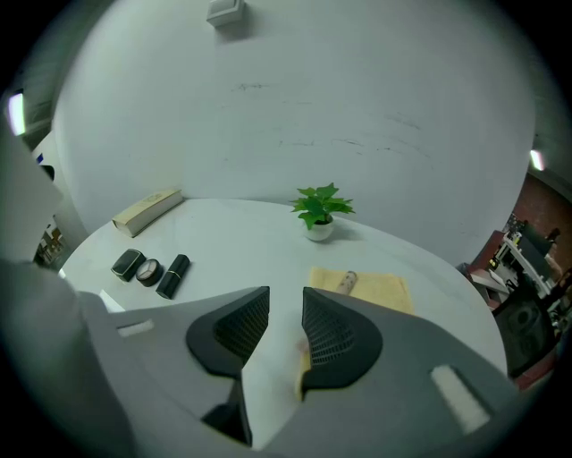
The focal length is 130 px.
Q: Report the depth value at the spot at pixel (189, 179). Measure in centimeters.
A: 39.5 centimeters
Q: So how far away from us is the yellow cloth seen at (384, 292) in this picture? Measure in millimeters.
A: 159 millimeters
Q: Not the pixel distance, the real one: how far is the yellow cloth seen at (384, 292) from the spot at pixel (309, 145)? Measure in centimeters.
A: 35.5 centimeters
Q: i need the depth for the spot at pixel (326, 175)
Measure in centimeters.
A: 35.9 centimeters
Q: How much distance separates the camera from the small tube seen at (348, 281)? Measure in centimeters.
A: 17.4 centimeters
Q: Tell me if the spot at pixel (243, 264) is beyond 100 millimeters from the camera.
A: Yes
